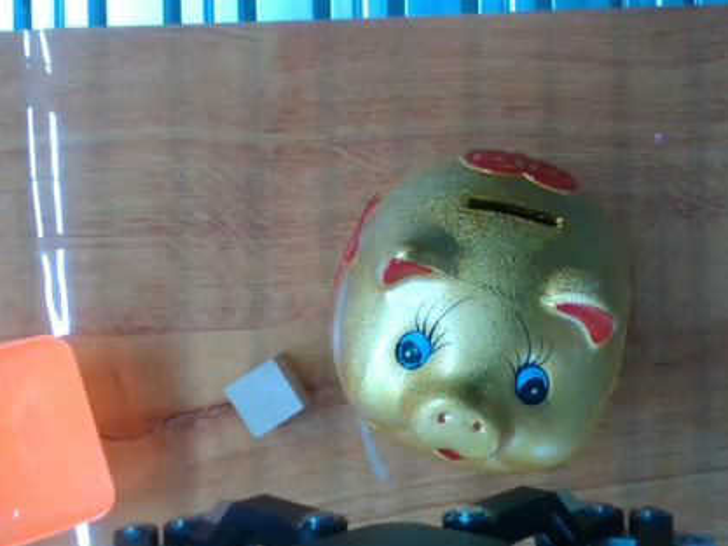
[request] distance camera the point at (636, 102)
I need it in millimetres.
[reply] Maybe 420 mm.
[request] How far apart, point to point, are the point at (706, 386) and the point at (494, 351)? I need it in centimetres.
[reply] Around 19.5 cm.
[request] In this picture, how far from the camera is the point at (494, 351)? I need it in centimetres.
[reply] That's 28.3 cm.
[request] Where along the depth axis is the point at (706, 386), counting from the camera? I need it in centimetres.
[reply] It's about 41.7 cm away.
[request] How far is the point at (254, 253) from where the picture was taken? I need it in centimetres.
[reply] Estimated at 42.9 cm.
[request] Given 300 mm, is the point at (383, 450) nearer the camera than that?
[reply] No
